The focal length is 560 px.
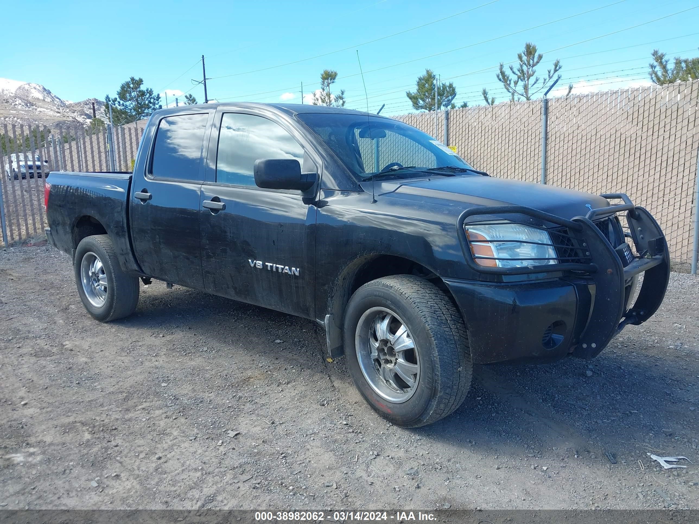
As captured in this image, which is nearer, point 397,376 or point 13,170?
point 397,376

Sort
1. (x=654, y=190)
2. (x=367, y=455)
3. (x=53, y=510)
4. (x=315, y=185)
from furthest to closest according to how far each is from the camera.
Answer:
(x=654, y=190), (x=315, y=185), (x=367, y=455), (x=53, y=510)

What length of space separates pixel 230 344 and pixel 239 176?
155cm

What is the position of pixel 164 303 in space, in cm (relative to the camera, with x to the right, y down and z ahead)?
(-206, 46, 630)

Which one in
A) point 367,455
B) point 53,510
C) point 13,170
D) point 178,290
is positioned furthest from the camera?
point 13,170

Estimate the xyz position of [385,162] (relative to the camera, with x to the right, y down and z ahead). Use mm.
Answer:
(258, -713, 4023)

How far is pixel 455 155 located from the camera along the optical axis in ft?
15.5

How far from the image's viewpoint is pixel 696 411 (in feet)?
11.8

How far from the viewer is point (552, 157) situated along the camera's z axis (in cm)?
979

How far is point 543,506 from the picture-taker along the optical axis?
2.66 meters

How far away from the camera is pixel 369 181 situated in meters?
3.66

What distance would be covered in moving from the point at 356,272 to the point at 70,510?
2.00 metres

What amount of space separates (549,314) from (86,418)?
2.85 meters

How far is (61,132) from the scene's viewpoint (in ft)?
34.8

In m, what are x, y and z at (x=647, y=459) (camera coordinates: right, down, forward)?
(1.60, 1.06, 3.04)

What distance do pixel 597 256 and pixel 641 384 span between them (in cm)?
149

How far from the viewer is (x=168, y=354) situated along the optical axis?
4695 millimetres

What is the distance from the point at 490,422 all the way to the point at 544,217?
4.34 feet

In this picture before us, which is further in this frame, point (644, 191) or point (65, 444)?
point (644, 191)

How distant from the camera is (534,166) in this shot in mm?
10156

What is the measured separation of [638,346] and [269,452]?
3323 millimetres

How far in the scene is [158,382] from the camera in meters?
4.10

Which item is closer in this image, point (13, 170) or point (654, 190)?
point (654, 190)
